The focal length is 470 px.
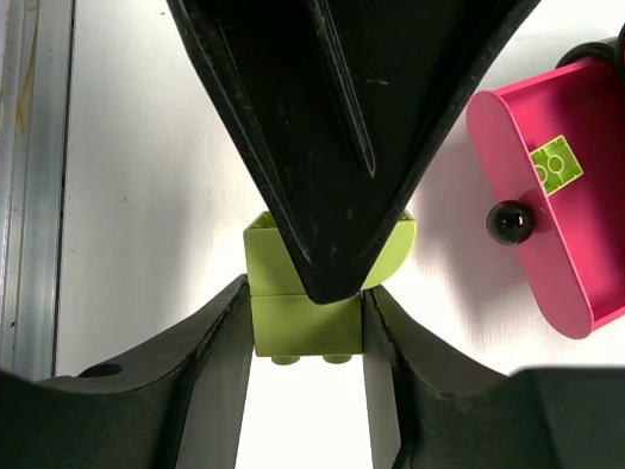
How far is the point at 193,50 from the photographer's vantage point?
86 mm

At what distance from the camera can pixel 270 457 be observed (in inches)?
12.52

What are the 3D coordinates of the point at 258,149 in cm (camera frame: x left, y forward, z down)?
(1.1, 10.1, -1.8)

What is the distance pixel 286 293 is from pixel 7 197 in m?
0.256

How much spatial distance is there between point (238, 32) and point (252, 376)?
27.0cm

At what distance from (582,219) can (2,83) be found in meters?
0.414

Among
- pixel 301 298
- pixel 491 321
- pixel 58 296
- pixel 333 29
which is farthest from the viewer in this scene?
pixel 491 321

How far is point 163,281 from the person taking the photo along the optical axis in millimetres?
317

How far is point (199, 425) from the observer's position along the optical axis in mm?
84

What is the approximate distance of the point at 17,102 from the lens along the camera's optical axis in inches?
12.24

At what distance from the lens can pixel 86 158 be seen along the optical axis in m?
0.315

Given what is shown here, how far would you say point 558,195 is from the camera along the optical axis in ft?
1.109

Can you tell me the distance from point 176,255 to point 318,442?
16.5 cm

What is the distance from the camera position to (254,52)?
3.74 inches

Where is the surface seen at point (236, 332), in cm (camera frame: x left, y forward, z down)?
(1.9, 11.5, 2.4)

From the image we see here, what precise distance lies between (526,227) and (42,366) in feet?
1.041

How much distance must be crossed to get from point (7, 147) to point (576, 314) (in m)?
0.385

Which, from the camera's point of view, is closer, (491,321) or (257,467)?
(257,467)

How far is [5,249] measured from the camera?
0.970 feet

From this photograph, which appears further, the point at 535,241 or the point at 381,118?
the point at 535,241

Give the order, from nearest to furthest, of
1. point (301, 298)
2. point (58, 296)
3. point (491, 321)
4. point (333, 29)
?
point (333, 29), point (301, 298), point (58, 296), point (491, 321)

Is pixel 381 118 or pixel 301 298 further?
pixel 301 298

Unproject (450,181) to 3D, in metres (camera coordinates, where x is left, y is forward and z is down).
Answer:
(-0.118, 0.395, -0.045)
